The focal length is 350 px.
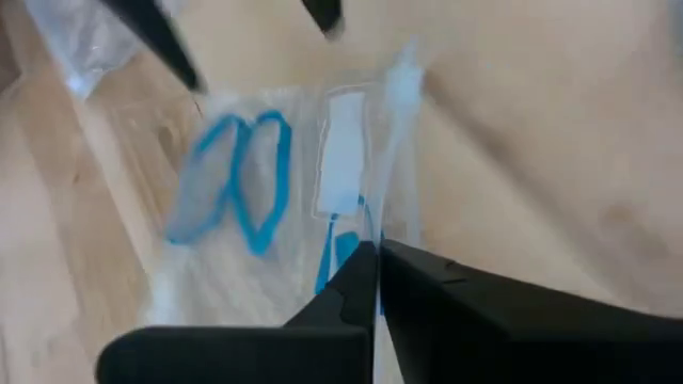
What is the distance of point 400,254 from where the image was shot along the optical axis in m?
0.087

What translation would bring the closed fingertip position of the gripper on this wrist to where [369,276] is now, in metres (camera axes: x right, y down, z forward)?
(-0.005, 0.000, -0.031)

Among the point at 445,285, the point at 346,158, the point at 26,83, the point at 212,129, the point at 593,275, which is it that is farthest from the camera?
the point at 26,83

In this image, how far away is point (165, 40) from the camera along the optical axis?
0.089m

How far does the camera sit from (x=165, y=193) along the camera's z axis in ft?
0.656

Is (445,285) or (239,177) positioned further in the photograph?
(239,177)

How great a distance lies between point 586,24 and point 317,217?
153mm

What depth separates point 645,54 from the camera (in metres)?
0.147

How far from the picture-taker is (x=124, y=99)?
0.227 meters

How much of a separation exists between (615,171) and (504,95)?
0.055 metres

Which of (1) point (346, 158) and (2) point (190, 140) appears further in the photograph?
(2) point (190, 140)

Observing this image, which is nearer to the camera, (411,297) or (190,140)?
(411,297)

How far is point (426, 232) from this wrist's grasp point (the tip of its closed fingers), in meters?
0.053

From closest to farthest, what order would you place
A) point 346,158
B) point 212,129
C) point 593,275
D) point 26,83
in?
1. point 593,275
2. point 346,158
3. point 212,129
4. point 26,83

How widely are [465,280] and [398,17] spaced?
163mm

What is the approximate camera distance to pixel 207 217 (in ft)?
0.618

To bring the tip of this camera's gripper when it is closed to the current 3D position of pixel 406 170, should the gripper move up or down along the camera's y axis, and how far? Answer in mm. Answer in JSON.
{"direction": "up", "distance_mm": 30}

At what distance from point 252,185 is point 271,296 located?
5.9 centimetres

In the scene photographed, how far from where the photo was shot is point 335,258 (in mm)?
163

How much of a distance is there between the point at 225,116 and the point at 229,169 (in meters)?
0.033

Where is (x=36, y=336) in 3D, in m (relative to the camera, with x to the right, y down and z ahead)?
(-0.180, 0.084, 0.202)

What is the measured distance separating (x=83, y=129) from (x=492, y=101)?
255mm

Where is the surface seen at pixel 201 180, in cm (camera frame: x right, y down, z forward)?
(-8.0, -0.7, 19.5)

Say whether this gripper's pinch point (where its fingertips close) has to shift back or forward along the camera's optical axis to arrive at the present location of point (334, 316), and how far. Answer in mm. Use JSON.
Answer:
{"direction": "back", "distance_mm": 47}

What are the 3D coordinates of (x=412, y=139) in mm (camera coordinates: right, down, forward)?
(33, -26, 167)

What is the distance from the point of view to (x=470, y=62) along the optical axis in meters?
0.168

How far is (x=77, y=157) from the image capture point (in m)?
0.227
